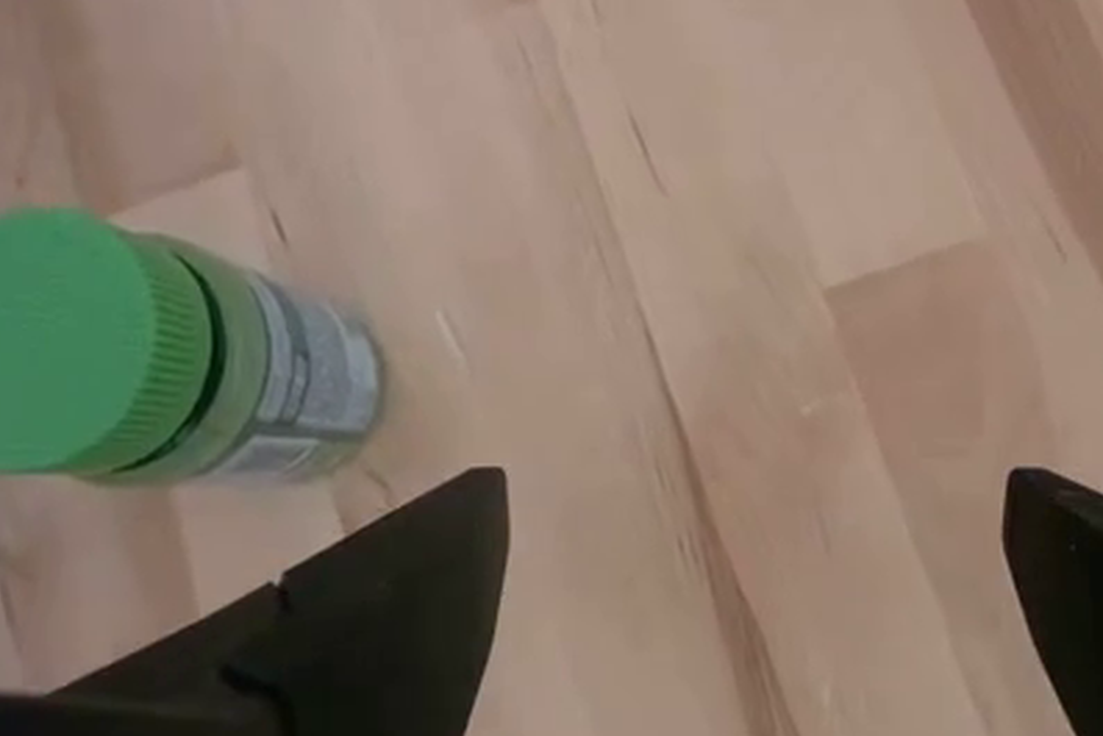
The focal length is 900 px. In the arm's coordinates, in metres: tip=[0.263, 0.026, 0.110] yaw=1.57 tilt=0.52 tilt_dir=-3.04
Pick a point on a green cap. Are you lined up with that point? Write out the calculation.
Green cap: at (56, 329)
Going straight down, the gripper lands at: (752, 493)
Offset right in the picture ≈ -0.110 m
Offset up in the picture ≈ 0.026 m
Picture right, in the arm's axes = (cos(yaw), sin(yaw)) = (cos(1.57), sin(1.57)) = (0.001, 1.000)
Picture up, in the arm's axes = (-sin(yaw), cos(yaw)) = (-1.000, 0.001)
Move = offset right · picture right + offset up · picture up = -0.110 · (0.001, 1.000) + 0.026 · (-1.000, 0.001) = (-0.026, -0.110) m
New position = tip + move = (0.263, 0.026) + (-0.026, -0.110) = (0.237, -0.084) m
Distance to move = √((-0.026)² + (-0.110)²) = 0.113 m
Lined up (within 0.02 m)? 0.113 ≥ 0.02, so no
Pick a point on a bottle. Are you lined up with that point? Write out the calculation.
Bottle: at (112, 359)
Going straight down, the gripper lands at: (752, 493)
Offset right in the picture ≈ -0.102 m
Offset up in the picture ≈ 0.021 m
Picture right, in the arm's axes = (cos(yaw), sin(yaw)) = (cos(1.57), sin(1.57)) = (0.001, 1.000)
Picture up, in the arm's axes = (-sin(yaw), cos(yaw)) = (-1.000, 0.001)
Move = offset right · picture right + offset up · picture up = -0.102 · (0.001, 1.000) + 0.021 · (-1.000, 0.001) = (-0.021, -0.102) m
New position = tip + move = (0.263, 0.026) + (-0.021, -0.102) = (0.242, -0.076) m
Distance to move = √((-0.021)² + (-0.102)²) = 0.104 m
Lined up (within 0.02 m)? 0.104 ≥ 0.02, so no
